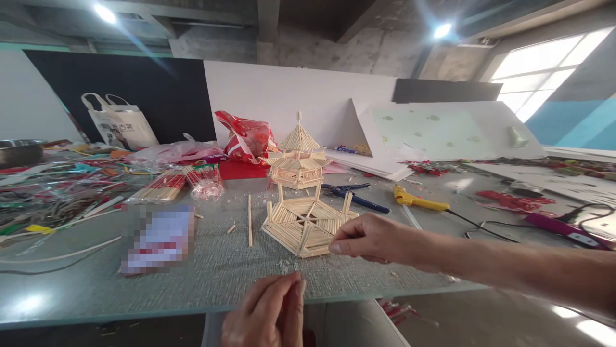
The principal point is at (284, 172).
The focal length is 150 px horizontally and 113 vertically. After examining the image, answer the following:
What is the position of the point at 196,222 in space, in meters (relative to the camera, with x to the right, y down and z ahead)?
(-0.193, 0.146, 0.333)

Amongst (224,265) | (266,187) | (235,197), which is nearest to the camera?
(224,265)

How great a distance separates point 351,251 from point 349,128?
1.026 metres

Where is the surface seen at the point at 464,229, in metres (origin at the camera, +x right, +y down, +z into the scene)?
(0.402, 0.170, 0.338)

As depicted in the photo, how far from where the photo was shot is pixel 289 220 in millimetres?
332

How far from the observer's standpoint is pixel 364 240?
166mm

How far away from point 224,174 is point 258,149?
0.767 ft

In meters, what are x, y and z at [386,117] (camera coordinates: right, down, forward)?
(0.630, -0.447, 0.934)

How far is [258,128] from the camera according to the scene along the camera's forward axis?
2.473 feet

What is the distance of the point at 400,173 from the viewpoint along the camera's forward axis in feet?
2.041

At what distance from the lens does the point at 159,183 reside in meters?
0.456

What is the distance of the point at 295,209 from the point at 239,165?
0.412m

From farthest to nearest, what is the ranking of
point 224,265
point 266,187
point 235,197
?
point 266,187, point 235,197, point 224,265

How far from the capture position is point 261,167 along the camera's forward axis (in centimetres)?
65.6

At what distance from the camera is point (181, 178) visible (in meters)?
0.498

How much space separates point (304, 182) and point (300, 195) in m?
0.050

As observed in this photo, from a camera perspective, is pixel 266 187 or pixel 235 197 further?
pixel 266 187

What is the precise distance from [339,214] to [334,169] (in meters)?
0.358

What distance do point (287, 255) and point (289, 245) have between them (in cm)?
1.8

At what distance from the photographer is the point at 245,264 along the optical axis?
241 mm

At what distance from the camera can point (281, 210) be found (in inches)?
14.51
